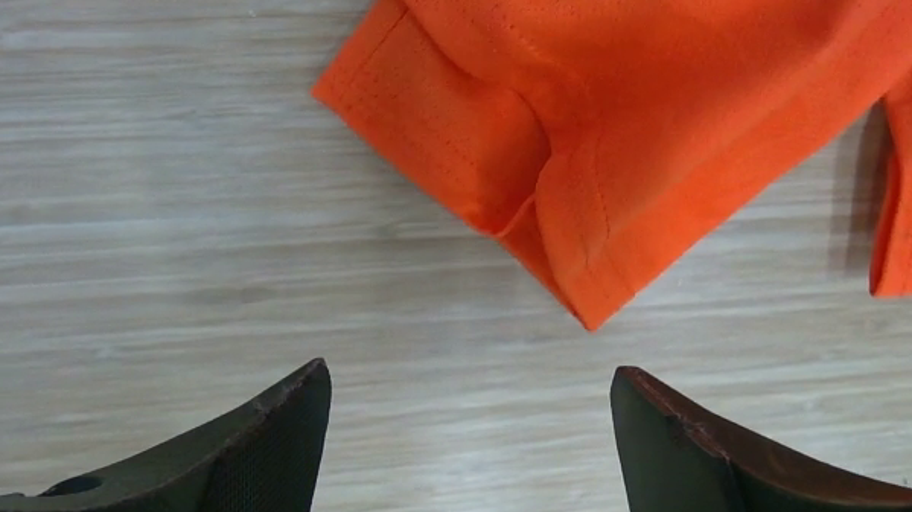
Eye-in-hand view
1. Horizontal alignment with the orange cloth at column 594, row 98 requires moving which way, left or right?
Right!
2. Along the tool's pointing axis, how far past the tip is the orange cloth at column 594, row 98 in inches? Round it.
2 in from the fingertips.
